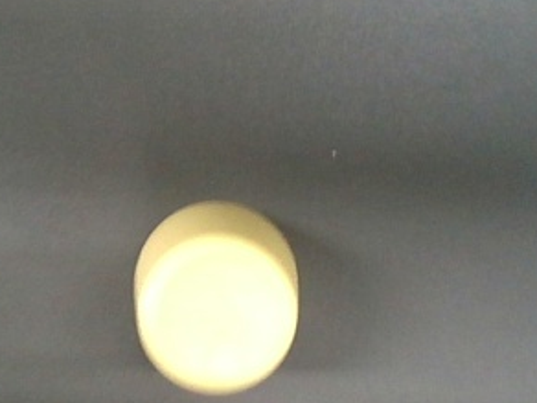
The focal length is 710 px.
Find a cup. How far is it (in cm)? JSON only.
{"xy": [217, 297], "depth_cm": 24.8}
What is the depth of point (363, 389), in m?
0.345
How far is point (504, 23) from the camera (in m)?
0.323
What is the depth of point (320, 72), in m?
0.328
